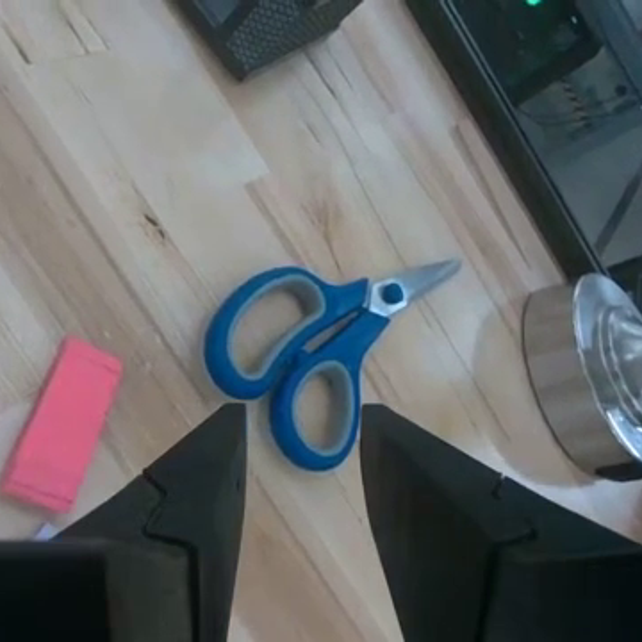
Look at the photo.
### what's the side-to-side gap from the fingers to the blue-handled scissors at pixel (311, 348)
1.4 cm to the right.

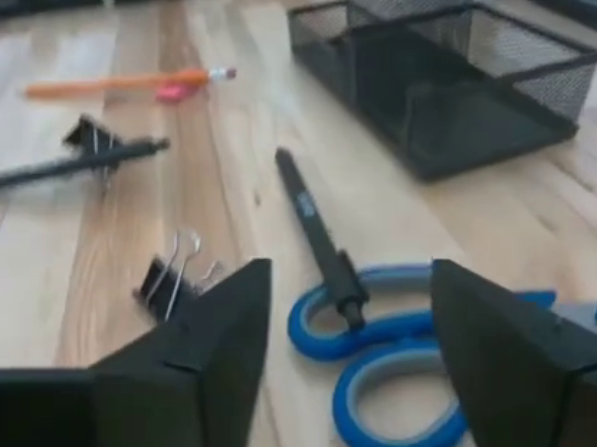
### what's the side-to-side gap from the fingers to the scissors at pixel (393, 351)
1.8 cm to the right.

